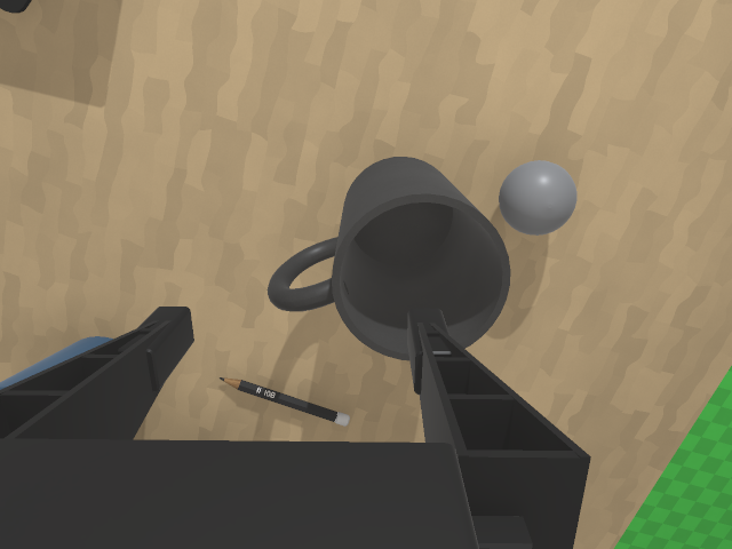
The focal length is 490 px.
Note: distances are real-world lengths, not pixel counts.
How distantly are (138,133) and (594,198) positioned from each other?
26.0cm

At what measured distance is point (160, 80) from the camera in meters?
0.263

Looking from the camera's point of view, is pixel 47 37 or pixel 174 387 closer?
pixel 47 37

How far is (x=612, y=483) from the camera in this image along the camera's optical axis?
0.357m

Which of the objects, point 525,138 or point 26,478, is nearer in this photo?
point 26,478

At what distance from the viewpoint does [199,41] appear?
0.256 meters

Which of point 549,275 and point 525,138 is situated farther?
point 549,275

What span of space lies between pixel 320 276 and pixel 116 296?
12.8 cm

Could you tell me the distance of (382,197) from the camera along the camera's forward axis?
0.183m

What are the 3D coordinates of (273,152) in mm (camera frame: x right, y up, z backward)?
(-52, 68, -276)

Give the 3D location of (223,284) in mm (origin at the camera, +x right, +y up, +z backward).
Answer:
(-88, -6, -303)

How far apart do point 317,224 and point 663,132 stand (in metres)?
0.201

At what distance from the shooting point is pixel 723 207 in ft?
0.945

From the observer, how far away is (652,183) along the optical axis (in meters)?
0.283

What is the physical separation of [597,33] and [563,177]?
0.080 metres

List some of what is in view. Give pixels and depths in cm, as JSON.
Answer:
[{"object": "mug", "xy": [404, 260], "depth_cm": 29.4}, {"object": "pencil", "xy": [288, 400], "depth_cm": 32.4}, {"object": "ball", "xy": [538, 198], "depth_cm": 24.7}]

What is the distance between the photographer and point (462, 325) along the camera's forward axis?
0.664ft

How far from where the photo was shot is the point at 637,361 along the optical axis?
1.060 ft
